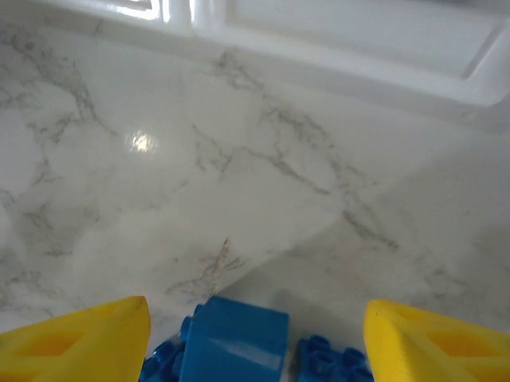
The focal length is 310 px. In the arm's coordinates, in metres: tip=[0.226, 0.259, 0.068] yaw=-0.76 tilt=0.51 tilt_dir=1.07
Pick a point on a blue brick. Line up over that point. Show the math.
Blue brick: at (235, 342)
Spot straight below the gripper: (274, 276)
Gap right in the image ≈ -0.013 m
Gap up in the image ≈ -0.020 m
Image right, in the arm's axes = (cos(yaw), sin(yaw)) = (cos(-0.76), sin(-0.76)) = (0.725, -0.689)
Image up, in the arm's axes = (-sin(yaw), cos(yaw)) = (0.689, 0.725)
Move = gap right × image right + gap up × image up = -0.013 × (0.725, -0.689) + (-0.020) × (0.689, 0.725) = (-0.023, -0.006) m
Goal = tip + move = (0.226, 0.259) + (-0.023, -0.006) = (0.203, 0.253) m
Length of the move = √((-0.023)² + (-0.006)²) = 0.024 m
Already lined up (within 0.02 m)? 0.024 ≥ 0.02, so no
